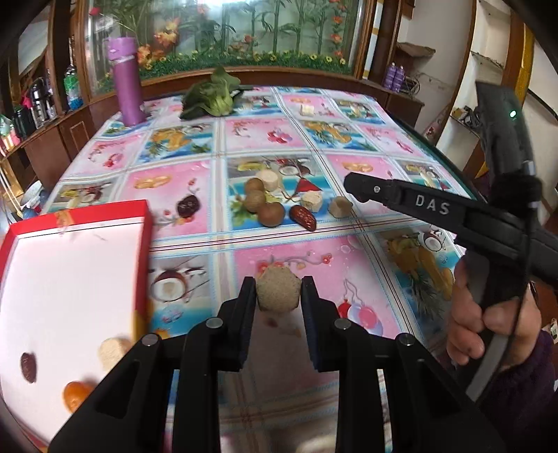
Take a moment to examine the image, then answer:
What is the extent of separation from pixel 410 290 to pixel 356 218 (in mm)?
98

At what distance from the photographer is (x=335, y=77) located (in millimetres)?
1091

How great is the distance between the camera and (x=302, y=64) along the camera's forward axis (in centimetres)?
105.5

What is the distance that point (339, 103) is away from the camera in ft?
1.605

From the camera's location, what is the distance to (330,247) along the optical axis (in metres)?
0.197

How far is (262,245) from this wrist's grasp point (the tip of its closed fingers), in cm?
6.7

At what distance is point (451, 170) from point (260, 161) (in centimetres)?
44.2

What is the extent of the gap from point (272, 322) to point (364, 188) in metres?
0.123

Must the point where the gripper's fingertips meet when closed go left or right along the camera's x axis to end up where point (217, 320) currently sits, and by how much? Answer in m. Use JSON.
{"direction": "left", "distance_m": 0.023}

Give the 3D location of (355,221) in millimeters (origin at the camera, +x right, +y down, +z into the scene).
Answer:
(86, -9, 222)

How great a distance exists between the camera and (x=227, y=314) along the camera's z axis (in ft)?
0.279

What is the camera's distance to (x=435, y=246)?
0.687 feet

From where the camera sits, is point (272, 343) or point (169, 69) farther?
point (169, 69)

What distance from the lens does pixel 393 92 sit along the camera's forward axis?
3.648ft

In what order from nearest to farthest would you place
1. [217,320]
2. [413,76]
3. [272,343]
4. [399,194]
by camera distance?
[217,320] → [399,194] → [272,343] → [413,76]

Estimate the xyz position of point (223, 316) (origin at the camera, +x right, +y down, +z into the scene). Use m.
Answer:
(-0.023, 0.037, 0.084)

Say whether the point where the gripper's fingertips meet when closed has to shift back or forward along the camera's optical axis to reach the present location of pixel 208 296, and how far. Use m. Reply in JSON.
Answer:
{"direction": "forward", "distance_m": 0.025}

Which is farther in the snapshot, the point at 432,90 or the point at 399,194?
the point at 432,90

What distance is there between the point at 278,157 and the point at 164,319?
0.797ft

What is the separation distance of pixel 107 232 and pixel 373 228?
28.8 cm

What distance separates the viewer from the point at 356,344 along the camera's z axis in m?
0.064

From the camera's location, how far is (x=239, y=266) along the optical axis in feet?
0.579

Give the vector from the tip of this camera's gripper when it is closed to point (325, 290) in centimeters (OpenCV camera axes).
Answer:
(4.0, 1.5, 3.8)

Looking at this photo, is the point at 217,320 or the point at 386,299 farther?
the point at 386,299

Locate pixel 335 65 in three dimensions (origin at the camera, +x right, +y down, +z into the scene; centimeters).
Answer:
(39.1, -109.5, 108.3)

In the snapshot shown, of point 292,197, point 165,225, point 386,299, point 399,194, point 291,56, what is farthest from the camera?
point 291,56

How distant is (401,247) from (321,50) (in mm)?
1456
